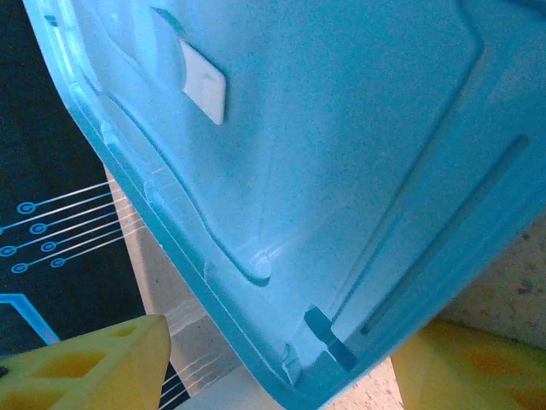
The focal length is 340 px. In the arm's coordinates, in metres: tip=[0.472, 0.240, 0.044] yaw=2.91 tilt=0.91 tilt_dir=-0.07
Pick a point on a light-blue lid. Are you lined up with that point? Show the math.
Light-blue lid: pixel (341, 128)
Spot straight below the gripper: (337, 292)
Error right in the image ≈ -0.008 m
Error up in the image ≈ 0.051 m
Image right, in the arm's axes = (cos(yaw), sin(yaw)) = (cos(2.91), sin(2.91)) = (-0.973, 0.230)
Image up, in the arm's axes = (-sin(yaw), cos(yaw)) = (-0.230, -0.973)
Move = error right × image right + error up × image up = -0.008 × (-0.973, 0.230) + 0.051 × (-0.230, -0.973) = (-0.004, -0.051) m
Goal = tip + move = (0.472, 0.240) + (-0.004, -0.051) = (0.468, 0.189) m
Length of the move = √((-0.004)² + (-0.051)²) = 0.051 m
Lined up (within 0.02 m)? 0.051 ≥ 0.02, so no
